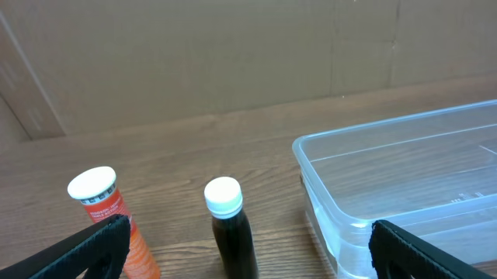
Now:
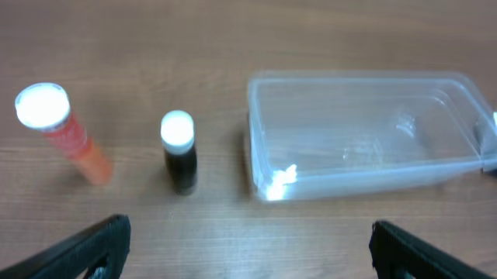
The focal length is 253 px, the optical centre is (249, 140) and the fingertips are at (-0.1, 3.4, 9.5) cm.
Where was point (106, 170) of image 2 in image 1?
[154, 272]
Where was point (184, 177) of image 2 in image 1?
[239, 256]
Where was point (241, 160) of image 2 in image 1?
[308, 238]
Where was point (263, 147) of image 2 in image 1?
[327, 194]
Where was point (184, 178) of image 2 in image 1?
[240, 258]
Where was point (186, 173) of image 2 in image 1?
[241, 249]
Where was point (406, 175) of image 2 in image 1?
out of view
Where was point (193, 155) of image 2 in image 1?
[245, 223]
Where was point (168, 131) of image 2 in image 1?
[212, 192]
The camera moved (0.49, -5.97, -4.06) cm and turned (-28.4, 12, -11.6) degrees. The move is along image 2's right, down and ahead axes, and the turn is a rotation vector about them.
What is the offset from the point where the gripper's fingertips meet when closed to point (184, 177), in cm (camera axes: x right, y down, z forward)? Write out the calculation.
Same point in image 1: (239, 256)
Lens distortion: small
With the camera's turn undone = (239, 256) rotated by (28.4, -12, 11.6) degrees = (178, 116)
Disparity in y = 116 - 177 = -61 px
Pixels from centre = 116 - 140 = -24 px
Depth = (focal length * move down - pixels from centre * move ahead) / disparity = (253 * (-5.97) - (-24) * (-4.06)) / (-61) = (-1510.41 - 97.44) / (-61) = -1607.85 / (-61) = 26.4 cm
Right of the camera = (x - centre x) * depth / focal length = (184 - 249) * 26.4 / 253 = -6.8 cm
Down from the camera = (y - centre y) * depth / focal length = (177 - 140) * 26.4 / 253 = 3.9 cm
Offset = (right, down, depth) - fingertips = (-6.8, 3.9, 26.4) - (-0.1, 3.4, 9.5) = (-6.7, 0.5, 16.9) cm
Between the fingers? no
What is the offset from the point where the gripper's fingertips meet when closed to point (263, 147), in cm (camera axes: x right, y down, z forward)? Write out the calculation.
Same point in image 1: (327, 194)
Lens distortion: small
With the camera's turn undone = (327, 194) rotated by (28.4, -12, 11.6) degrees = (272, 76)
Disparity in y = 76 - 147 = -71 px
Pixels from centre = 76 - 140 = -64 px
Depth = (focal length * move down - pixels from centre * move ahead) / disparity = (253 * (-5.97) - (-64) * (-4.06)) / (-71) = (-1510.41 - 259.84) / (-71) = -1770.25 / (-71) = 24.9 cm
Right of the camera = (x - centre x) * depth / focal length = (263 - 249) * 24.9 / 253 = 1.4 cm
Down from the camera = (y - centre y) * depth / focal length = (147 - 140) * 24.9 / 253 = 0.7 cm
Offset = (right, down, depth) - fingertips = (1.4, 0.7, 24.9) - (-0.1, 3.4, 9.5) = (1.5, -2.7, 15.4) cm
Between the fingers? no
